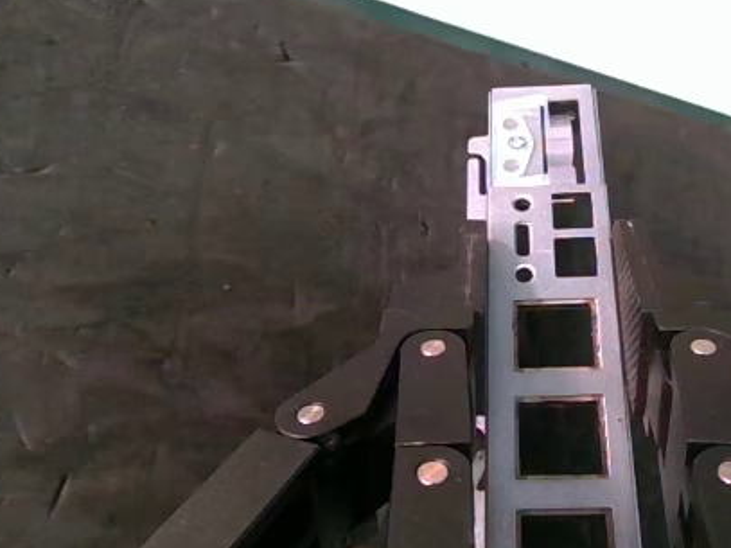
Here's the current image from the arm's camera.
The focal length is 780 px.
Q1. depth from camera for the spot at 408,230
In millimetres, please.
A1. 189mm

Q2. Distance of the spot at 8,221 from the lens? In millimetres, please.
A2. 160mm

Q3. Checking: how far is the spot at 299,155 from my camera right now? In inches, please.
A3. 7.4in

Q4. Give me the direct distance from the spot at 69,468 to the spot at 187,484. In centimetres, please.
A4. 1.9cm

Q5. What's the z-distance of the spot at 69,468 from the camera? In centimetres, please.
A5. 14.3cm

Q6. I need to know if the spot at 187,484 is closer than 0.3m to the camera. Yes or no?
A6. Yes

